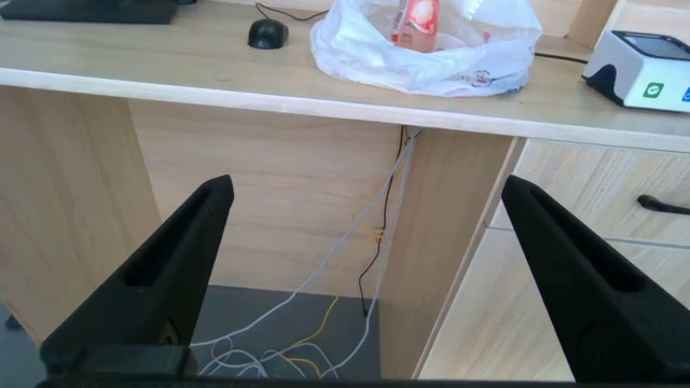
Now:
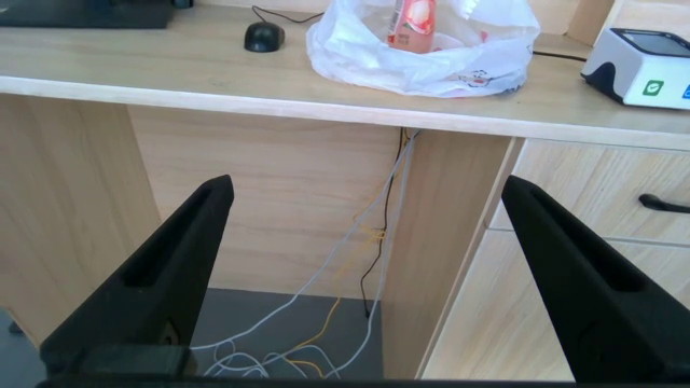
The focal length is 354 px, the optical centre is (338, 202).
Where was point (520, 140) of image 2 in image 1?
[521, 140]
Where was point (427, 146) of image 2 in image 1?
[428, 145]
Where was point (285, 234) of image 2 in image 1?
[284, 232]
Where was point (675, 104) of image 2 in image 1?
[675, 106]
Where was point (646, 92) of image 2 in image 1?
[646, 94]
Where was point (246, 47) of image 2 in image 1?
[250, 44]
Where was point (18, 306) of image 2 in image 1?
[18, 300]
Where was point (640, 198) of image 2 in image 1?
[639, 199]
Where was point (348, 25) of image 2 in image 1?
[355, 23]
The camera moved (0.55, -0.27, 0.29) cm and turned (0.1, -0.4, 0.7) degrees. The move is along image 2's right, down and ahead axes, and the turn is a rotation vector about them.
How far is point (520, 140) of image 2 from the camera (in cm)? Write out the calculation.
Match in image 1: (521, 140)
Lens distortion: small
With the camera's turn undone = (521, 140) rotated by (-0.1, 0.4, -0.7) degrees = (523, 138)
Shift in x = 523 - 520 = 3 px, too small to triangulate
Depth ≈ 39.7 cm
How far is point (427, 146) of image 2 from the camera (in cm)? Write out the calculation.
Match in image 1: (428, 145)
Lens distortion: small
With the camera's turn undone = (428, 145) rotated by (-0.1, 0.4, -0.7) degrees = (430, 144)
Shift in x = 430 - 427 = 3 px, too small to triangulate
Depth ≈ 74.4 cm
